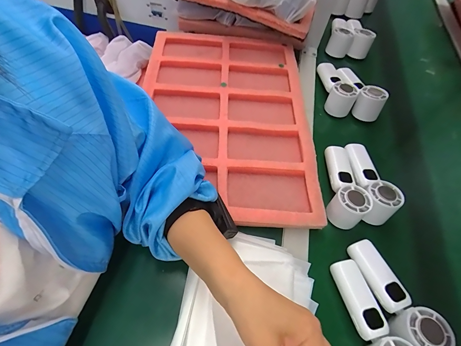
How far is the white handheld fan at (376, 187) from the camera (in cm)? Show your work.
Opposite edges: (360, 143), (379, 225)
Real span: about 15.1 cm
Span in the image = sqrt((379 - 360)^2 + (225 - 143)^2) = 84 px
Focal length: about 260 px
Depth = focal length * real span / span in the image = 260 * 15.1 / 84 = 46.7 cm
